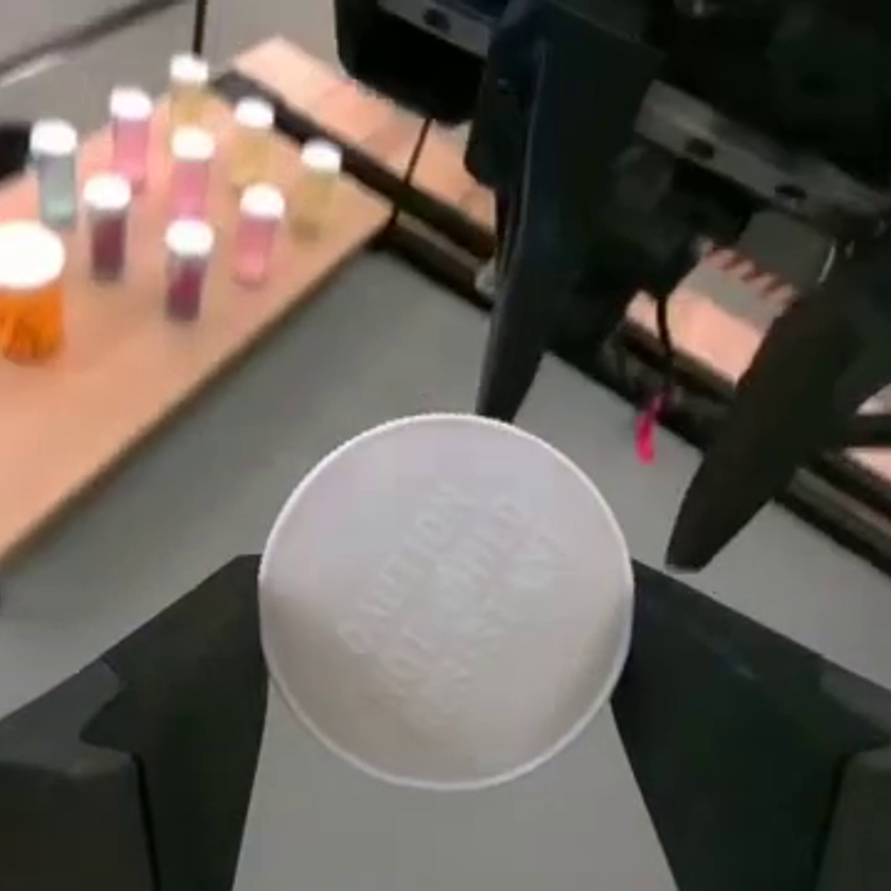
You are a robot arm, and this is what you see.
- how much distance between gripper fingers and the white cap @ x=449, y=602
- 0.017 meters
